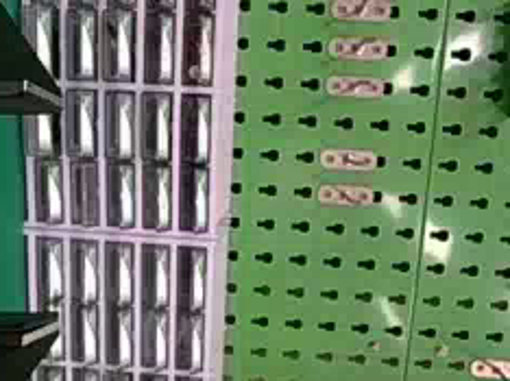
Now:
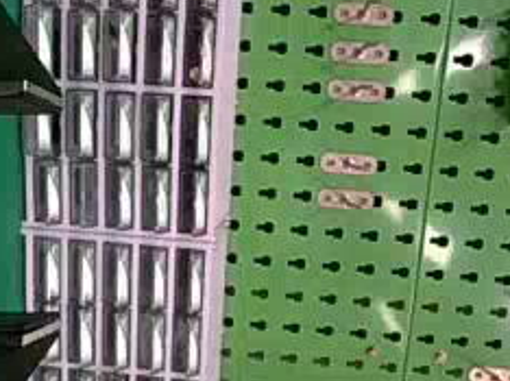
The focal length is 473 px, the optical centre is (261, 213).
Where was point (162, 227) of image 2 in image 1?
[163, 225]
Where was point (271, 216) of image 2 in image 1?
[271, 213]
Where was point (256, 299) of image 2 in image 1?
[258, 296]
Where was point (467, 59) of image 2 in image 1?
[465, 54]
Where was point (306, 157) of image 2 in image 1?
[305, 154]
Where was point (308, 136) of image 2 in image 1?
[307, 132]
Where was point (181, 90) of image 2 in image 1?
[181, 88]
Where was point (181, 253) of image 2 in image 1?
[183, 251]
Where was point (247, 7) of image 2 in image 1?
[245, 5]
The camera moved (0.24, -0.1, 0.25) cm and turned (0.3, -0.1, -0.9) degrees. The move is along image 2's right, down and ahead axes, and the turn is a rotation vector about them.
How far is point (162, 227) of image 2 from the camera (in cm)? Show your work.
Same point in image 1: (163, 225)
Lens distortion: small
Corrected for the turn = (163, 225) rotated by (-0.3, 0.1, 0.9) degrees = (164, 226)
Parallax in x = 164 − 162 = 2 px, too small to triangulate
Depth by eye ≈ 56.1 cm
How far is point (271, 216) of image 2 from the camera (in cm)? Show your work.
Same point in image 1: (271, 213)
Lens distortion: small
Corrected for the turn = (271, 213) rotated by (-0.3, 0.1, 0.9) degrees = (272, 216)
Parallax in x = 272 − 271 = 1 px, too small to triangulate
Depth by eye ≈ 72.3 cm
